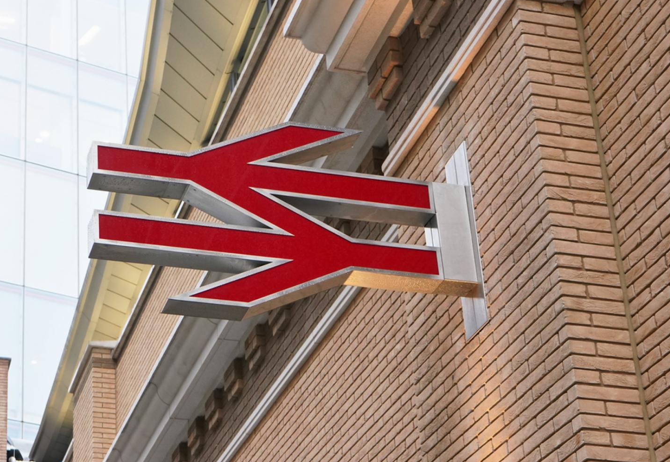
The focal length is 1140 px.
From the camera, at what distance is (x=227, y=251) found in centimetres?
594

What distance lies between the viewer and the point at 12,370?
35617 mm

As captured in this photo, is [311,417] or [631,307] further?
[311,417]

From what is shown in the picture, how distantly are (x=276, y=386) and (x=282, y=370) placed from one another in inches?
5.5

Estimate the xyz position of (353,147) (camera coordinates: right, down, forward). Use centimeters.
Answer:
(14, -62, 841)

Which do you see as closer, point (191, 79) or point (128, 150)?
point (128, 150)

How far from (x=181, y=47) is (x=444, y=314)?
9.01 metres

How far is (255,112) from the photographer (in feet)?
33.3

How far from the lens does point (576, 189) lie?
5527 mm

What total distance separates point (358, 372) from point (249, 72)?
3.36 meters

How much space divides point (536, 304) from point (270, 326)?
16.2 feet

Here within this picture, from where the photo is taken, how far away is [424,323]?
6.73 m

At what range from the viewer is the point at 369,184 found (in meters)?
6.27

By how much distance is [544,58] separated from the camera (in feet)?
19.2

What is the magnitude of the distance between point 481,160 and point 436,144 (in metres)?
0.60

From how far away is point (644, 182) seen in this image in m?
5.30

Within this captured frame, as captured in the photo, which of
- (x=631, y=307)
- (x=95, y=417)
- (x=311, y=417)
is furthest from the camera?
(x=95, y=417)

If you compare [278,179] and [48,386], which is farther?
[48,386]

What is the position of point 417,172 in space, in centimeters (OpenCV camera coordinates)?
(50, -35, 695)

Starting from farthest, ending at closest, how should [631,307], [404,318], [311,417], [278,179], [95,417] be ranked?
[95,417] → [311,417] → [404,318] → [278,179] → [631,307]

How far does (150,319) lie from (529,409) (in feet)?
28.1

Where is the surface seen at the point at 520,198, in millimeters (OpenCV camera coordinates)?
(931, -165, 5723)

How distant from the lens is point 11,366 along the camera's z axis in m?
35.9
